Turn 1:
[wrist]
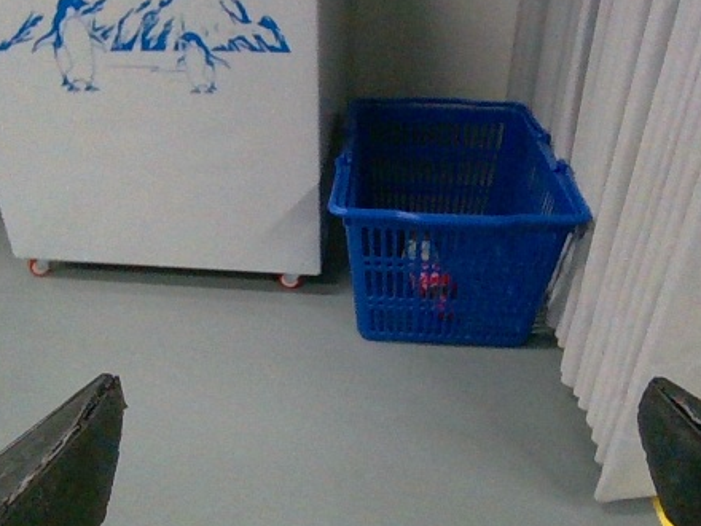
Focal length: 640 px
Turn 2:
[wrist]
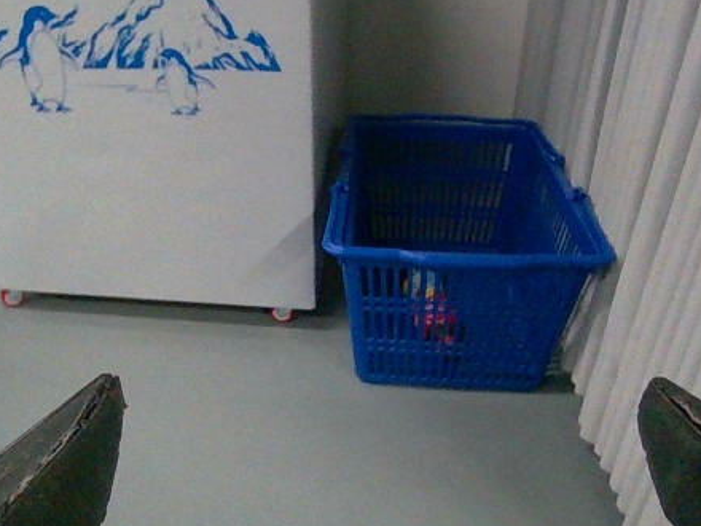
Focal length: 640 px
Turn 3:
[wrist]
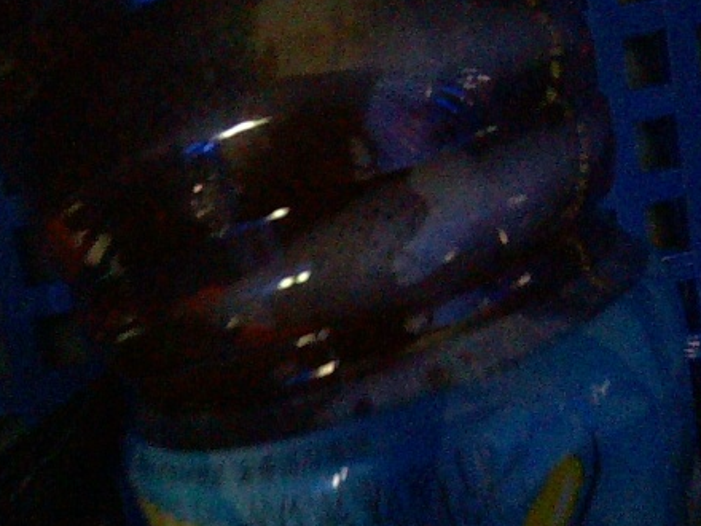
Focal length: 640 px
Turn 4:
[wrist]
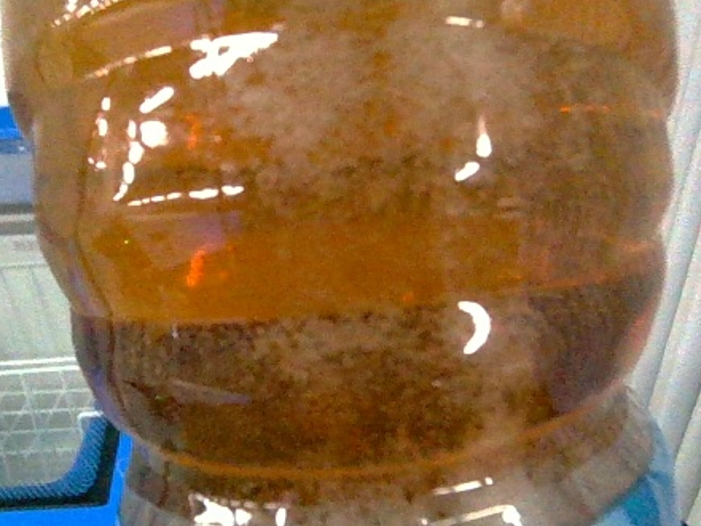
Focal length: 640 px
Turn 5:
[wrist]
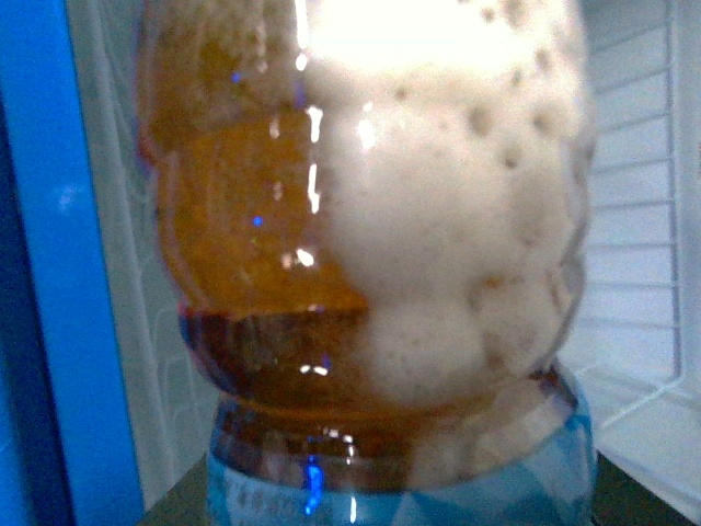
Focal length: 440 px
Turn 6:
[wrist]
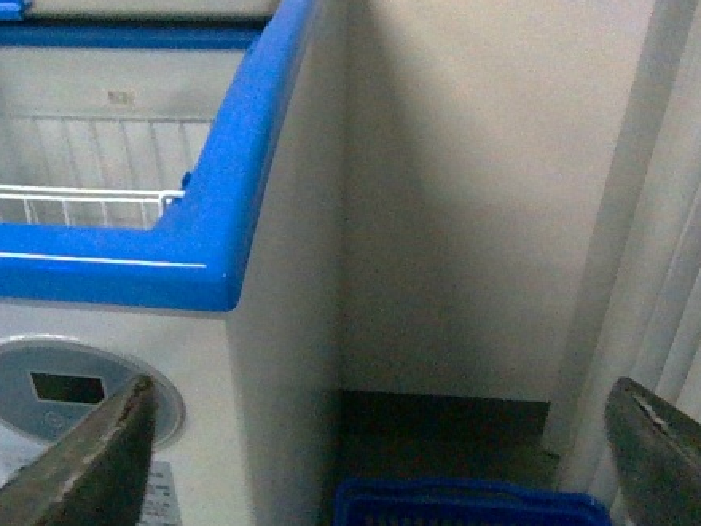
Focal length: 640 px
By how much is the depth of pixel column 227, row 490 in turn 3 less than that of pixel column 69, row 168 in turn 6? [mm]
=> 817
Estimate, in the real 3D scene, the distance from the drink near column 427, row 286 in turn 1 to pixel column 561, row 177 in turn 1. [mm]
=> 234
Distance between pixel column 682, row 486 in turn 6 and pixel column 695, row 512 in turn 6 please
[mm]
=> 3
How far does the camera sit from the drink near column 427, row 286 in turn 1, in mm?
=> 904
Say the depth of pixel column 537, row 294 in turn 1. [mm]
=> 894
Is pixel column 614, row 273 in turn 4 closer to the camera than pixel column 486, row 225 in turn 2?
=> yes
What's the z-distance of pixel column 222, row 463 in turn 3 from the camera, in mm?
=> 68
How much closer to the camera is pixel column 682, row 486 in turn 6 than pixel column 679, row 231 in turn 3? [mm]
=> 34
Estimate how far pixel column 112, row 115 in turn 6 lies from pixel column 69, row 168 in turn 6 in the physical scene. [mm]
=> 115
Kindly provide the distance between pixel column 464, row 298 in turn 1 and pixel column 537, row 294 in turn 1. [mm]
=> 100
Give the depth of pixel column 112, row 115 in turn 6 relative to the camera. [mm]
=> 833
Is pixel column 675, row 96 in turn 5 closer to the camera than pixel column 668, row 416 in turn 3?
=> no
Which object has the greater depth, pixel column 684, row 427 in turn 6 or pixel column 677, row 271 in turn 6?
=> pixel column 677, row 271 in turn 6
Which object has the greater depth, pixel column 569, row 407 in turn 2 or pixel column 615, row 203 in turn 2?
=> pixel column 569, row 407 in turn 2
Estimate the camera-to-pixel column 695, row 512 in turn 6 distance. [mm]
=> 80
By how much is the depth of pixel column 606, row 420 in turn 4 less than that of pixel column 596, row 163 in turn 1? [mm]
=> 710
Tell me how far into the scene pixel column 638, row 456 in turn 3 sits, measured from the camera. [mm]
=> 68
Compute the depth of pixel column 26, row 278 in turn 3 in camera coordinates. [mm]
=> 100
